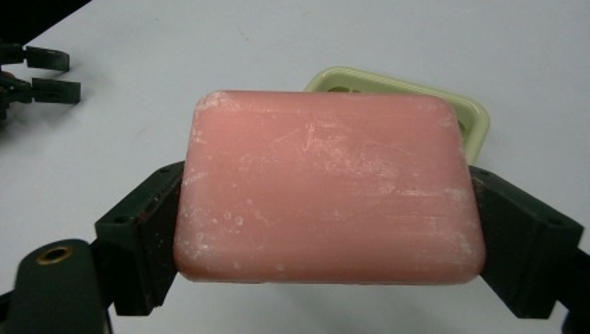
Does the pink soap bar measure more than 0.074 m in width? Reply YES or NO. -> NO
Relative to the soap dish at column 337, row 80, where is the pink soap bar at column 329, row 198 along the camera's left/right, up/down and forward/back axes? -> 0.025 m to the left, then 0.074 m down, then 0.159 m back
